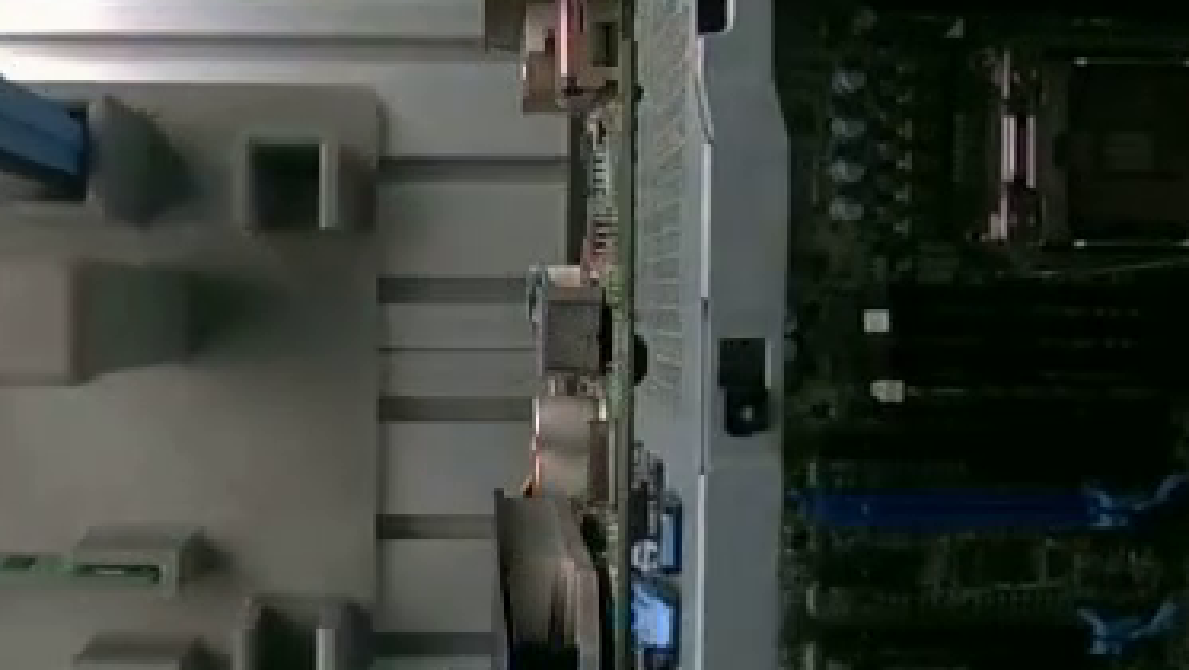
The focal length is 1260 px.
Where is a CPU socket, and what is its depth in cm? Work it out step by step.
Pixel: (1123, 132)
Endpoints: (1120, 36), (1120, 247)
Span in the image = 247 - 36 = 211 px
True span ≈ 6.8 cm
Distance = focal length × true span / span in the image = 1260 × 6.8 / 211 = 40.6 cm
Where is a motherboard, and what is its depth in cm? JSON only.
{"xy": [1158, 298], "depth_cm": 40.4}
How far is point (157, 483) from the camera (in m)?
0.415
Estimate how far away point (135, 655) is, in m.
0.401
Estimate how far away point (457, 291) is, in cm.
42.2
